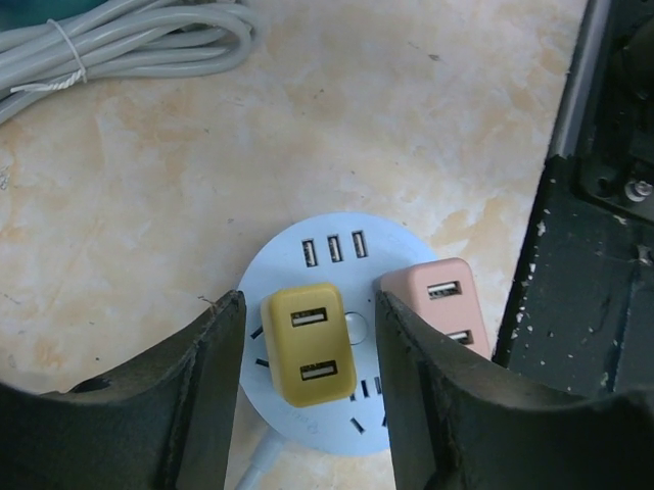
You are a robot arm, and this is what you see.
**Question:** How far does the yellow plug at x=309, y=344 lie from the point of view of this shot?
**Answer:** About 5.8 in

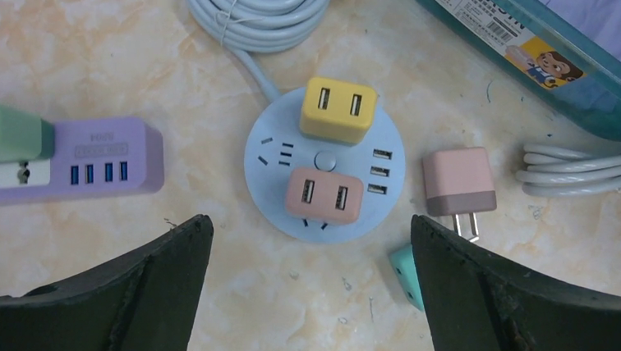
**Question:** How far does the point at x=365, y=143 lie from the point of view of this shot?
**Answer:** About 9.4 in

